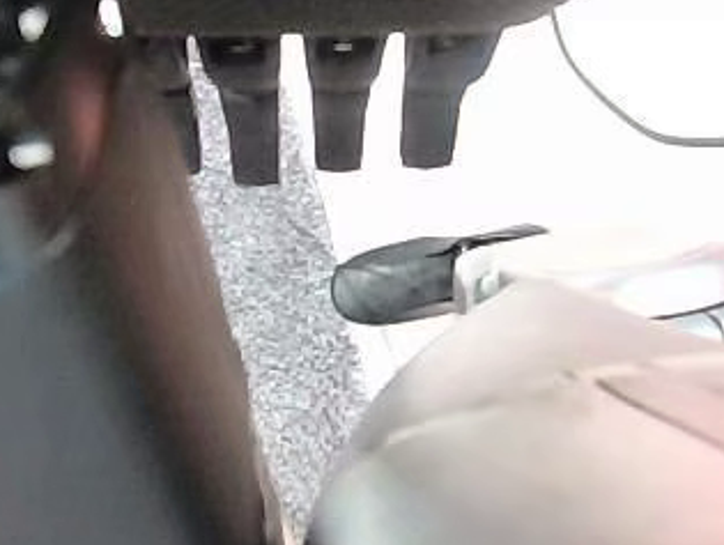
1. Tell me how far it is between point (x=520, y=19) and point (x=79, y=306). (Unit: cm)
I get 5.4 centimeters.
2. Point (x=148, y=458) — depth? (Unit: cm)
Its depth is about 7.5 centimeters.
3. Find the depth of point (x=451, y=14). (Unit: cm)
Around 7.2 centimeters.
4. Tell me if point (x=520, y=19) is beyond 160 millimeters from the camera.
no
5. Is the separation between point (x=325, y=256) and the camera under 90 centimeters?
yes
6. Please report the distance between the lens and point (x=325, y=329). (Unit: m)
I'd say 0.596 meters.
